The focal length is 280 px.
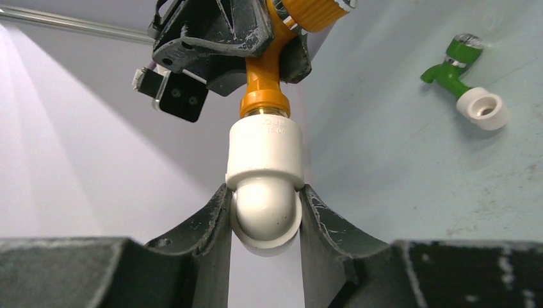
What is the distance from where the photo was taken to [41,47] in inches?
31.77

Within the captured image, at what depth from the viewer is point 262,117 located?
5.09 inches

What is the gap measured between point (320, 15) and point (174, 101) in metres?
0.168

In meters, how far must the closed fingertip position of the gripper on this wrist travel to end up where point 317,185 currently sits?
0.692

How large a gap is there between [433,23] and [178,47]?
443 mm

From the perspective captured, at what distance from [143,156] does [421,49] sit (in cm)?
71.2

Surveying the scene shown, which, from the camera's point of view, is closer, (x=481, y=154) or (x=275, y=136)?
(x=275, y=136)

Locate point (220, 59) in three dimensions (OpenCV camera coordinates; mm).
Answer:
(-43, -78, 225)

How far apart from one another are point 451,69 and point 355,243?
1.343ft

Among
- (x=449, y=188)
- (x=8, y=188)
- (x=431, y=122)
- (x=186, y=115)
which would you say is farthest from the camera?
(x=8, y=188)

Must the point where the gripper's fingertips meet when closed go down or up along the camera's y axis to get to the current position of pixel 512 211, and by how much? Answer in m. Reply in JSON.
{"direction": "down", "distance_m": 0.049}

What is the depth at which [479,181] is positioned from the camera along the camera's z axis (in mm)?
360

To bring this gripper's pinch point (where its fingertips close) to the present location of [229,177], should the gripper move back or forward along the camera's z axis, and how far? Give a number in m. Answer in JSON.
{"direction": "back", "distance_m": 0.025}

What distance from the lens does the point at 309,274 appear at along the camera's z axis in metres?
0.104

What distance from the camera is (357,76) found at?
2.161 feet

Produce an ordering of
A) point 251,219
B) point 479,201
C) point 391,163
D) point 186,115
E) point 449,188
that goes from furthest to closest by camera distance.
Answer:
point 391,163 > point 449,188 > point 479,201 > point 186,115 > point 251,219

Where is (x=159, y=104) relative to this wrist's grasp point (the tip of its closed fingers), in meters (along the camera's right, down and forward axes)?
(-0.101, -0.063, 0.100)

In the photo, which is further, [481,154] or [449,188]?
[449,188]

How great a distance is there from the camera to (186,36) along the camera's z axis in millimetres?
183

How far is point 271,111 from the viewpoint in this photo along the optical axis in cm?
14.3

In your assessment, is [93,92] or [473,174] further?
[93,92]

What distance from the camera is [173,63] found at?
0.211 meters

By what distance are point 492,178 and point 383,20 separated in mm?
394

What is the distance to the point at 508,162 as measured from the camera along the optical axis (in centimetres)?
32.9

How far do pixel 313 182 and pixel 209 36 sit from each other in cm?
71.1

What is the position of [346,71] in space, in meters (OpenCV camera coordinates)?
(0.188, -0.215, 0.713)

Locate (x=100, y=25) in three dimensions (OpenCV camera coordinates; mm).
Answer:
(-548, -409, 864)
